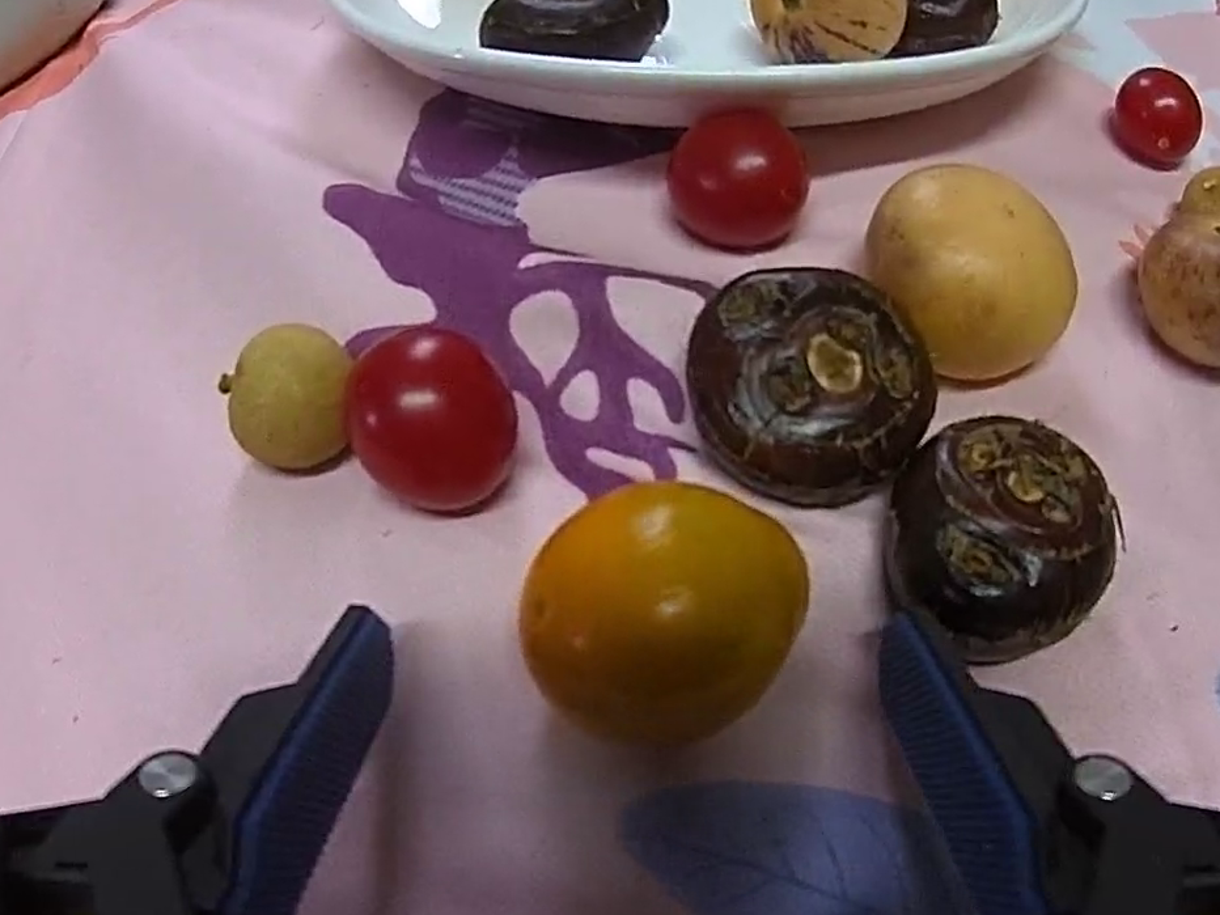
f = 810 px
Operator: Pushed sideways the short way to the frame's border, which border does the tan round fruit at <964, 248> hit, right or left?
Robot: Right
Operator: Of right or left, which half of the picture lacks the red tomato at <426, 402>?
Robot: Right
